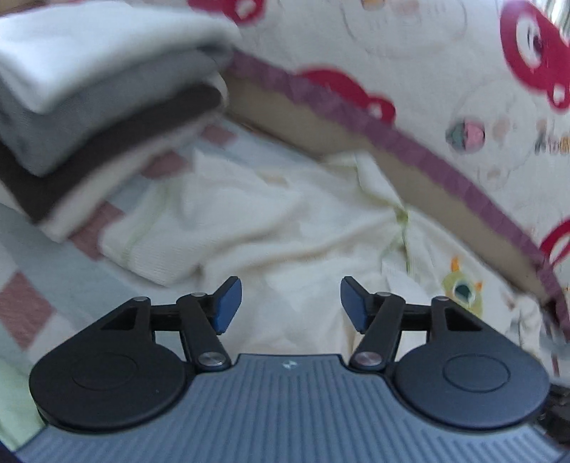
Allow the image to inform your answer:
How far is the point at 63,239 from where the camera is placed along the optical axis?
0.185m

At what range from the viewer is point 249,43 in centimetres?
38.6

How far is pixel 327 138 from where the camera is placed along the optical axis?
465mm

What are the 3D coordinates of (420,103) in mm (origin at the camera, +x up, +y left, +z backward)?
(205, -224, -377)

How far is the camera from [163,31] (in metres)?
0.156

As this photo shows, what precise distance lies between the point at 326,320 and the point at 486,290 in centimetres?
35.1

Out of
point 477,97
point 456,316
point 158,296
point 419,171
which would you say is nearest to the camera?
point 456,316

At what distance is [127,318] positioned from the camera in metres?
0.080

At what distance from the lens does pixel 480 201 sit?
43.3cm

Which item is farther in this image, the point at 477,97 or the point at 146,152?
the point at 477,97

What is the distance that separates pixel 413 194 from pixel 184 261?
0.434 meters

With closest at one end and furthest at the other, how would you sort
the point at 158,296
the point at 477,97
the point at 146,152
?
the point at 158,296 → the point at 146,152 → the point at 477,97

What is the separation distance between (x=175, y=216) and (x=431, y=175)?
43.7 cm

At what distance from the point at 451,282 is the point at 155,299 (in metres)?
0.406

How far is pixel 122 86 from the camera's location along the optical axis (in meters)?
0.155

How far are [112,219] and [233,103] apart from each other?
337mm

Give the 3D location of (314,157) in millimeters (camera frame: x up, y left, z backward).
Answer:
(122, -47, -474)

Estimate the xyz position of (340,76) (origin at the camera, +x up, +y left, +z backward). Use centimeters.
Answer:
(24.7, -8.7, -39.0)

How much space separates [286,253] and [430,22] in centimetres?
42.7

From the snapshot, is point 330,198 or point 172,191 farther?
point 330,198

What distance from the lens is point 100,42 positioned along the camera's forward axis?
0.104 meters

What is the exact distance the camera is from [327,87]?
406 millimetres

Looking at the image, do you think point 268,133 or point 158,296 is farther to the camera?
point 268,133
